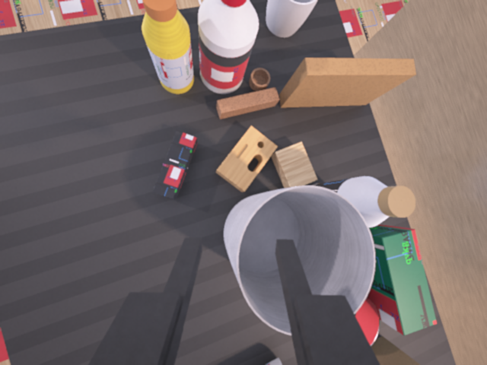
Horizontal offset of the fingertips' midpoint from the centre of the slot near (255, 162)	9.5 centimetres
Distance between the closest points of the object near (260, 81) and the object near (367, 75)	2.3 centimetres
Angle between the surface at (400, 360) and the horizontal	90 degrees
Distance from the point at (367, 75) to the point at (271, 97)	12.6 centimetres
